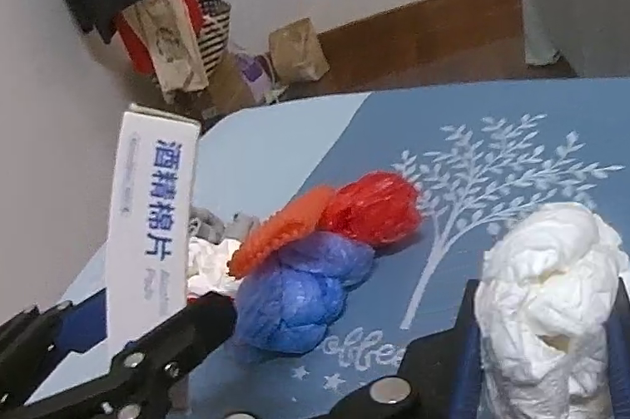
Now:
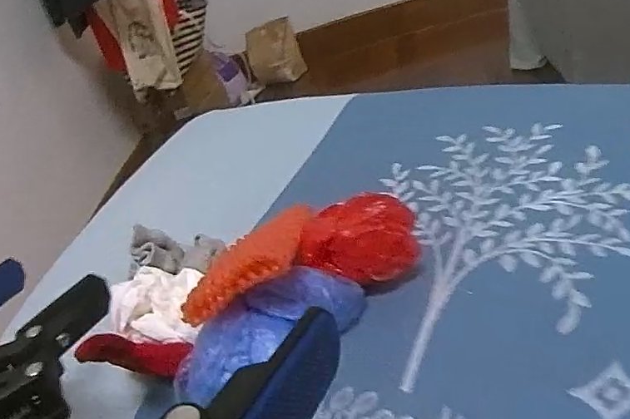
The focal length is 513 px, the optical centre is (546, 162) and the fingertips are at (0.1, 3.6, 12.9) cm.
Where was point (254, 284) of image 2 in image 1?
[286, 243]
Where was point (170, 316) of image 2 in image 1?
[214, 276]
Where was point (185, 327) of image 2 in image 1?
[228, 280]
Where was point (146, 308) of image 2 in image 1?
[193, 270]
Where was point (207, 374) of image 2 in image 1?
[246, 317]
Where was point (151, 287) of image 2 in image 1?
[197, 254]
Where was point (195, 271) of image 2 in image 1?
[235, 241]
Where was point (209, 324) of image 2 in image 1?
[249, 277]
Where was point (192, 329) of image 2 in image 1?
[235, 282]
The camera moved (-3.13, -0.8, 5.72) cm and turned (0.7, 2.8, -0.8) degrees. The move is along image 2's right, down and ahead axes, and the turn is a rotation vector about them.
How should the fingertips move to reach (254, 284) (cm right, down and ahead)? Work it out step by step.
Match in image 1: (286, 243)
Lens distortion: too large to triangulate
Depth ≈ 22.1 cm
Right of the camera ≈ -14.6 cm
Down from the camera ≈ 6.1 cm
Offset = (right, down, depth) − fingertips = (-14.6, 6.1, 22.1) − (0.1, 3.6, 12.9) = (-14.7, 2.5, 9.2) cm
Between the fingers? no
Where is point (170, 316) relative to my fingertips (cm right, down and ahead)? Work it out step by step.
Match in image 1: (214, 276)
Lens distortion: too large to triangulate
Depth ≈ 22.0 cm
Right of the camera ≈ -21.0 cm
Down from the camera ≈ 8.6 cm
Offset = (right, down, depth) − fingertips = (-21.0, 8.6, 22.0) − (0.1, 3.6, 12.9) = (-21.1, 5.0, 9.1) cm
Between the fingers? no
